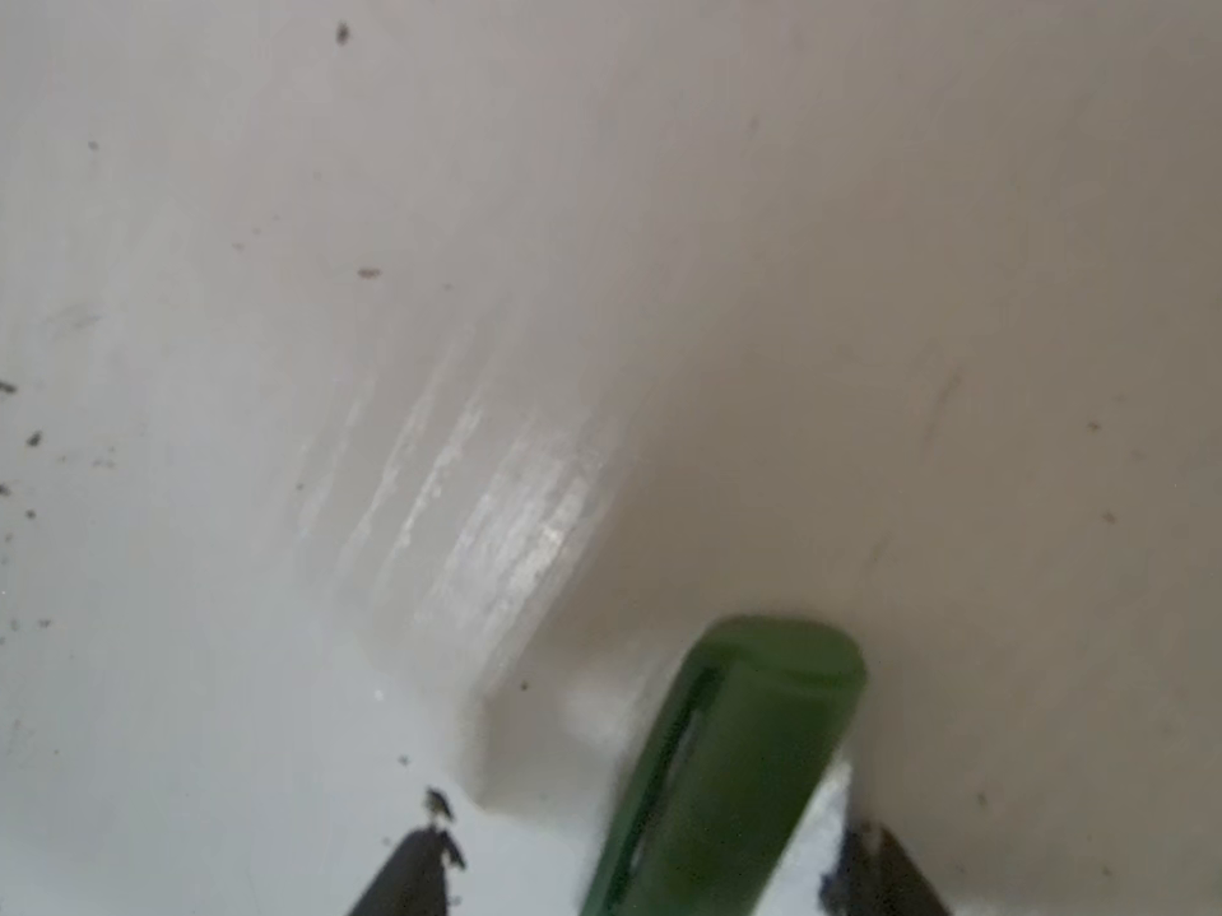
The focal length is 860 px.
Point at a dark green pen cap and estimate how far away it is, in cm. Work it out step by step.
Position in the image: (758, 710)
Edges: (618, 806), (767, 881)
Size in the image = √((767 - 618)² + (881 - 806)²) = 167 px
True size ≈ 1.8 cm
Distance from the camera = focal length · true size / size in the image = 860 · 1.8 / 167 = 9.3 cm
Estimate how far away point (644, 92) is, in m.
0.076
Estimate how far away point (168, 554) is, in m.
0.104
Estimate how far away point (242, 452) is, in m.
0.097
